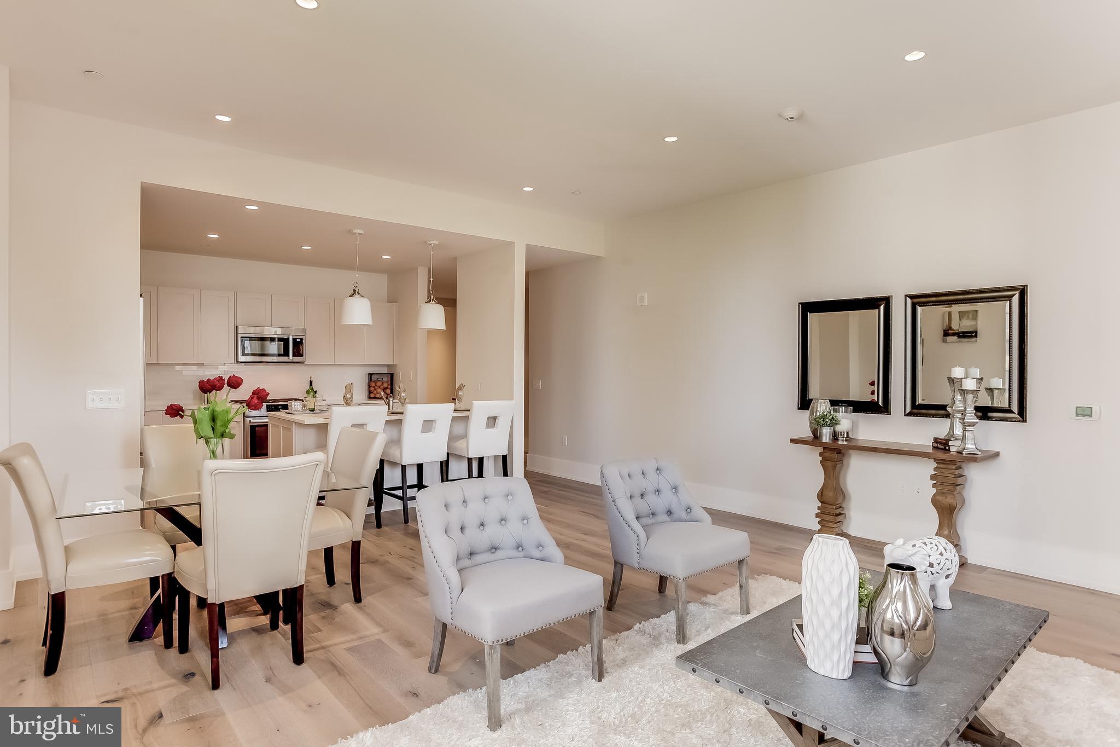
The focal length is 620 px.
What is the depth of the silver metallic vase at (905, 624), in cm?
174.5
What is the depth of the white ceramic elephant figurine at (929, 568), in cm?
222.7
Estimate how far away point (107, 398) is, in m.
3.945
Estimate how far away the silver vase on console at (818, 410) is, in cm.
472.3
